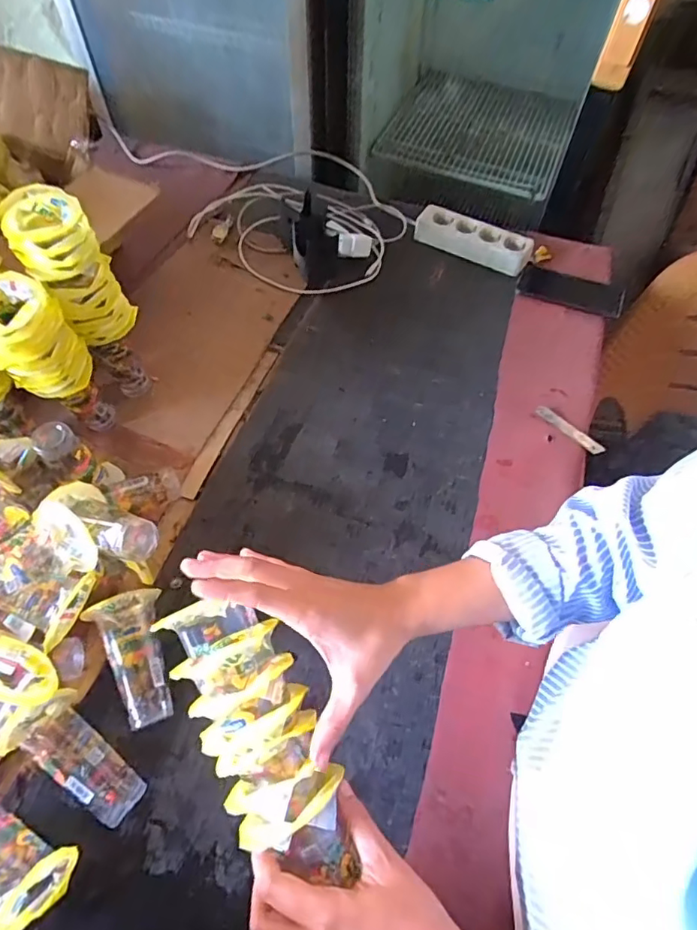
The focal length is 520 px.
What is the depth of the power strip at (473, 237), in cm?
90.5
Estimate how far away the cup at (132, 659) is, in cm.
50.7
